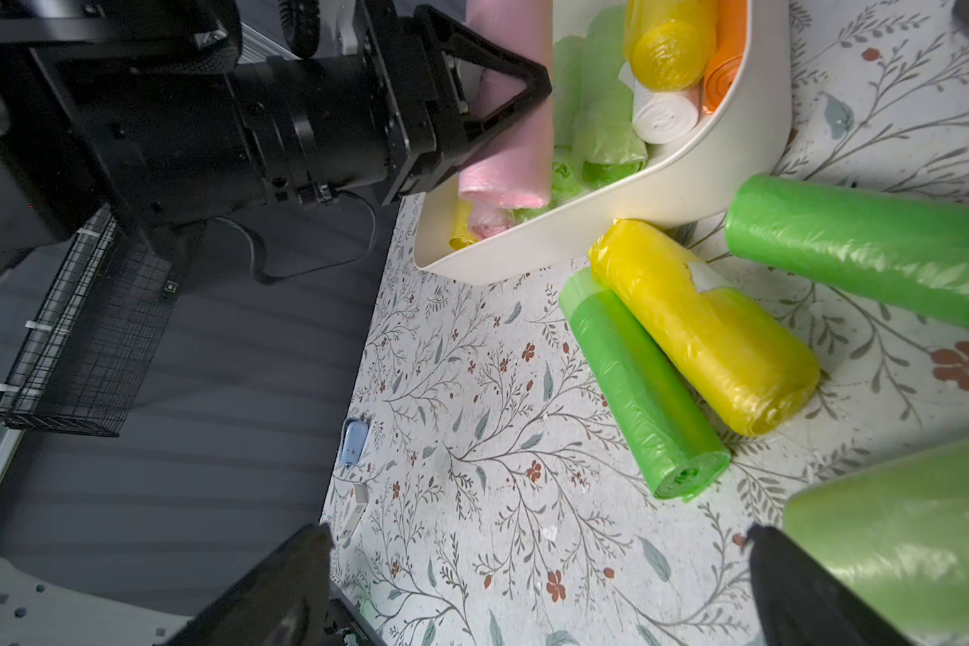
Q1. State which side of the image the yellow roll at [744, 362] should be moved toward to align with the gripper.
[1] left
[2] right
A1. 1

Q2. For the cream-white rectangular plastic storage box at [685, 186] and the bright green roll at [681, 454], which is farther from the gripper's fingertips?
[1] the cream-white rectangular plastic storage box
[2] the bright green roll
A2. 1

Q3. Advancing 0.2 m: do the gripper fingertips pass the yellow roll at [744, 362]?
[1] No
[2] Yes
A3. 2

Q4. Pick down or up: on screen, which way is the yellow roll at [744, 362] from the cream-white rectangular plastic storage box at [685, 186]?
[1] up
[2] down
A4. 2

